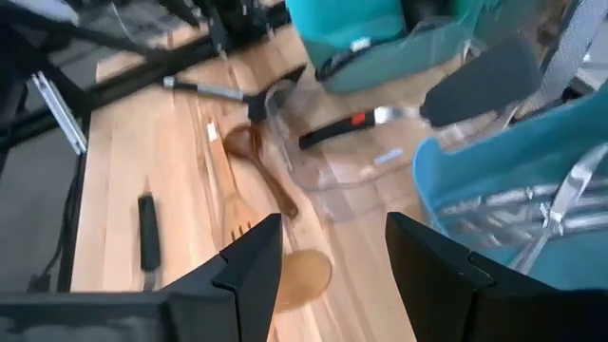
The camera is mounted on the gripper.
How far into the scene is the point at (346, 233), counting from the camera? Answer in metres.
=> 0.377m
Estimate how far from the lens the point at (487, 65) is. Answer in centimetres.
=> 31.8cm
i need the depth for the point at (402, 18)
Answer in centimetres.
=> 55.1cm
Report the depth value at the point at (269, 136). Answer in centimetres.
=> 49.4cm
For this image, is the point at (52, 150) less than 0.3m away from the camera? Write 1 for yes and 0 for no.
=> 0
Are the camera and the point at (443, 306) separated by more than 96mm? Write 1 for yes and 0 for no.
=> 0
